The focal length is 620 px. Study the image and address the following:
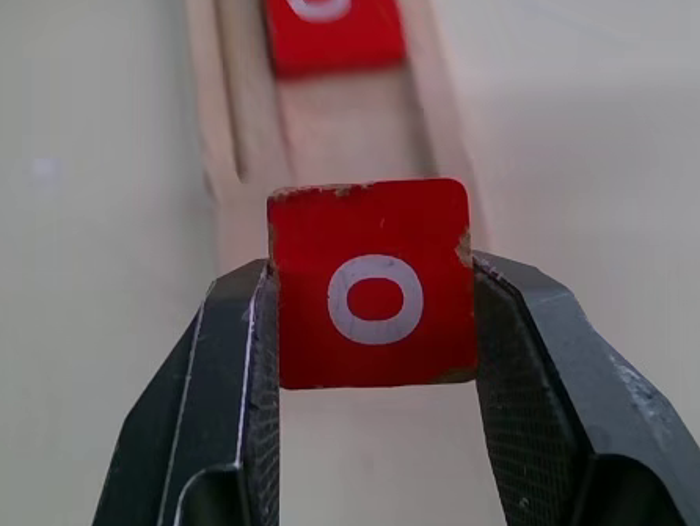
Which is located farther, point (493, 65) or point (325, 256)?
point (493, 65)

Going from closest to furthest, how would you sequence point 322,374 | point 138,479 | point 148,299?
point 138,479 → point 322,374 → point 148,299

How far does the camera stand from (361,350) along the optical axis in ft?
0.316

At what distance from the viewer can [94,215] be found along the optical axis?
133 mm

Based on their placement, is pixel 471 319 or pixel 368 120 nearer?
pixel 471 319

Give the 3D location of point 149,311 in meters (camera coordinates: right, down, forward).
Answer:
(-0.042, 0.010, 0.128)

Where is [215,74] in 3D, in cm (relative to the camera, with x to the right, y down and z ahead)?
(-3.1, -4.4, 14.0)

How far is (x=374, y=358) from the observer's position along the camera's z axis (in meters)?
0.096

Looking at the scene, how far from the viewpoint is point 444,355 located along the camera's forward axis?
96 mm

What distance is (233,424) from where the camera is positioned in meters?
0.063

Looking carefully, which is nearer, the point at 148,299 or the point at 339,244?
the point at 339,244

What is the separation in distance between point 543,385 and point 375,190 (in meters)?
0.044

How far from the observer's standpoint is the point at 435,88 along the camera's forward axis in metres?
0.144

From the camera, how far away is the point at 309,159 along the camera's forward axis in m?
0.137

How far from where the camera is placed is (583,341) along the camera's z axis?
0.071 m

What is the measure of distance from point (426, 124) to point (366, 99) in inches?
0.59

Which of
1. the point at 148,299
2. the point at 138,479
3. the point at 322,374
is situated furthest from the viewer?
the point at 148,299

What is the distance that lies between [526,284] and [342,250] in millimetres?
29

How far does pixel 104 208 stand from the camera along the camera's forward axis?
0.133 m

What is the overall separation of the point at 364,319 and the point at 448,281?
0.046 feet

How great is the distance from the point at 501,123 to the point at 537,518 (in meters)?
0.098

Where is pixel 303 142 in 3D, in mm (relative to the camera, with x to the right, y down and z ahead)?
(-10, -27, 138)

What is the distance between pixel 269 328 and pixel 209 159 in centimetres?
6.4
